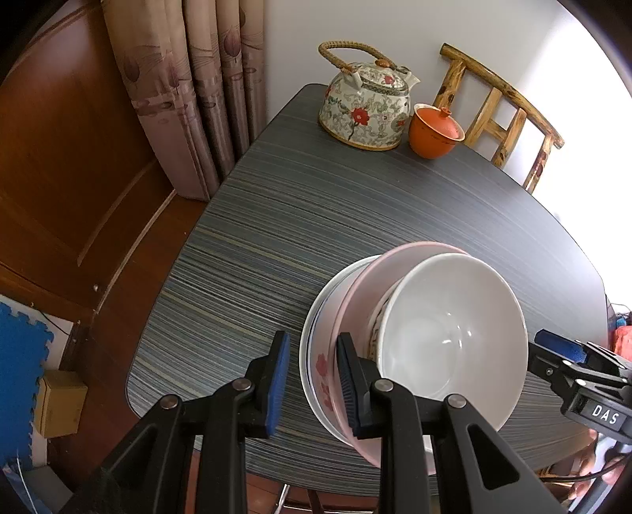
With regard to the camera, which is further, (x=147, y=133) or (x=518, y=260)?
(x=147, y=133)

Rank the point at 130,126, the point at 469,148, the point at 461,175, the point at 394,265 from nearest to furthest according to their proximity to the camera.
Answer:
the point at 394,265, the point at 461,175, the point at 469,148, the point at 130,126

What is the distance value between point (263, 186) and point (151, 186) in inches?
26.94

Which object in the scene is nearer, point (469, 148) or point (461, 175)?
point (461, 175)

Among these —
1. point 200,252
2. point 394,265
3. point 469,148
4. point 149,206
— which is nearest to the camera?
point 394,265

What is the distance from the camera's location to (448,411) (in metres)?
0.06

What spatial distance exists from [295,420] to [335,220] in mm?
207

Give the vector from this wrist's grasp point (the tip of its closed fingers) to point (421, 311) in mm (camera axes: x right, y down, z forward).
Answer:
(72, -9, 15)

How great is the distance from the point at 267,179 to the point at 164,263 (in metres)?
0.65

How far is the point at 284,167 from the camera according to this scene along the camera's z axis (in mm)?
280

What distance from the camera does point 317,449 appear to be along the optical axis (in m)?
0.18

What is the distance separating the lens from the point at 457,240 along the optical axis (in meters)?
0.28

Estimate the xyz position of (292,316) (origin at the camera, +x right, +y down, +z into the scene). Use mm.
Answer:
(-18, 41, 220)

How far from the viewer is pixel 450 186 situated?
0.32m

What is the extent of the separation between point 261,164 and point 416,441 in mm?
305

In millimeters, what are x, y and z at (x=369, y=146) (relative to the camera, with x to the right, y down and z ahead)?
(82, -178, 303)

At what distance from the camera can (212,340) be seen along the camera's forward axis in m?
0.20

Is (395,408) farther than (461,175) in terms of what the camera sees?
No

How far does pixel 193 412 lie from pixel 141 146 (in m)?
0.81

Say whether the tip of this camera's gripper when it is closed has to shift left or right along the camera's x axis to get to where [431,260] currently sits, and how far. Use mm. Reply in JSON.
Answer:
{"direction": "right", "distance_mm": 65}

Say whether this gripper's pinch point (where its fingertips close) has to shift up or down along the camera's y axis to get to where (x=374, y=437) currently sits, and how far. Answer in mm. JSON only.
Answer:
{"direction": "down", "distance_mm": 21}

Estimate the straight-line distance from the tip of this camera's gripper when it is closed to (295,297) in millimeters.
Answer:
98

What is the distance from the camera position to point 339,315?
0.12 m

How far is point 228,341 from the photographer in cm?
20.4

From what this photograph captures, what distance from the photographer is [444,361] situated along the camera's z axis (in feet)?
0.48

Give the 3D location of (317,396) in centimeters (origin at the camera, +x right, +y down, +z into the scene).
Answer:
(0.4, 9.0, 16.0)

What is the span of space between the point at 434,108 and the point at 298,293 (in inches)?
13.26
